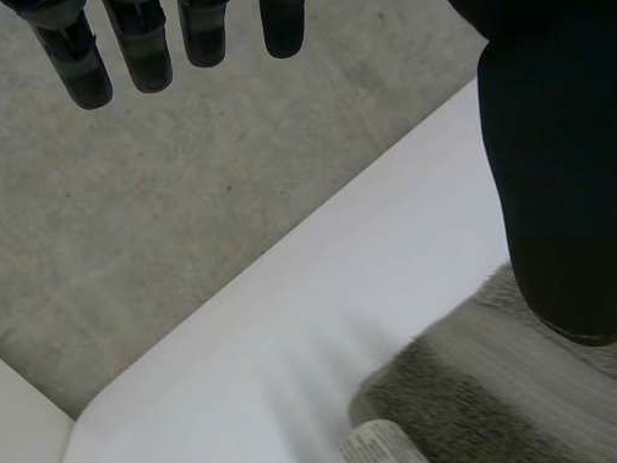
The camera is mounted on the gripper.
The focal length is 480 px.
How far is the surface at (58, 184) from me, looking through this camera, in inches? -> 23.0 in
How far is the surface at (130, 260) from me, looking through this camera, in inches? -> 24.6 in
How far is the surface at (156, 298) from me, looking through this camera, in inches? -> 25.3 in
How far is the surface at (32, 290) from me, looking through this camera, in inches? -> 23.5 in
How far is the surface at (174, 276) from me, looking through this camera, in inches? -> 25.4 in
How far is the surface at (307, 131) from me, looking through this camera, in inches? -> 26.0 in
